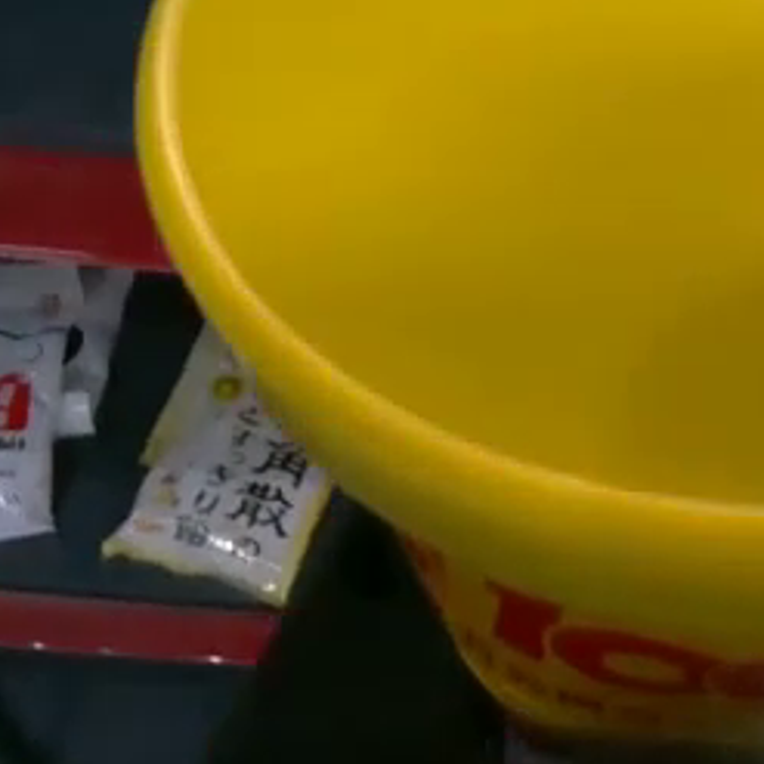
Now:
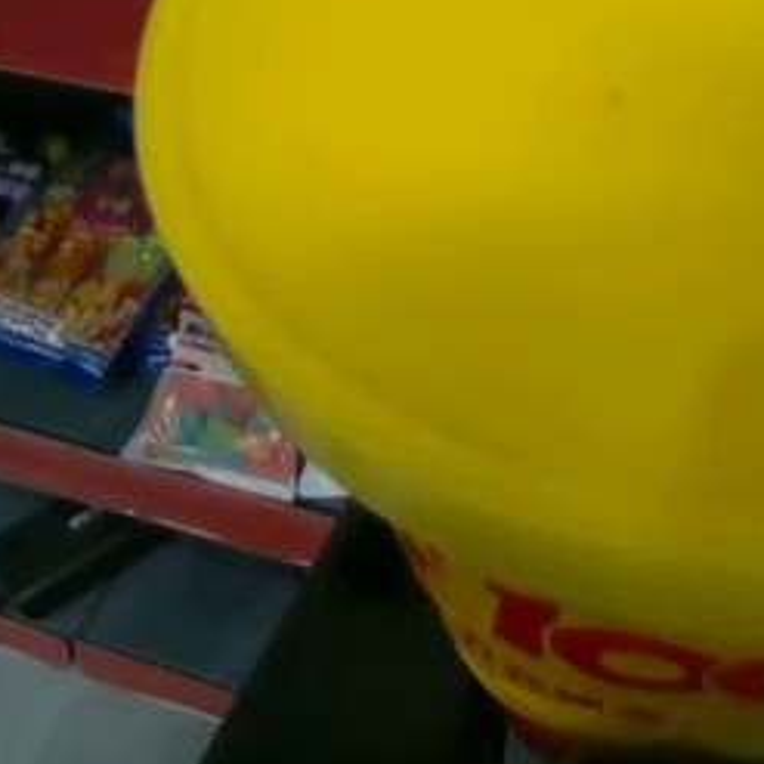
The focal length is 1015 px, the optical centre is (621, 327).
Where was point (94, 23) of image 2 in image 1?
out of view
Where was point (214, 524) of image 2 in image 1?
out of view
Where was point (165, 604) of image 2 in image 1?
out of view
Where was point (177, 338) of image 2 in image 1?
out of view
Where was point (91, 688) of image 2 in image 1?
out of view
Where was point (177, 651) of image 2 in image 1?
out of view
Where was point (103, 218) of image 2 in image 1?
out of view
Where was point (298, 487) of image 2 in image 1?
out of view
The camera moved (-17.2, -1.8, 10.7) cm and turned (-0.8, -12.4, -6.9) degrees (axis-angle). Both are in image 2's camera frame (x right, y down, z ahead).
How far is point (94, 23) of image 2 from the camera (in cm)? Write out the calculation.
Same point in image 1: out of view, so can't triangulate
Estimated depth: about 32.3 cm
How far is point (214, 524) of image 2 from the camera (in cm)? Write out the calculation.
Same point in image 1: out of view, so can't triangulate
Estimated depth: about 69.8 cm
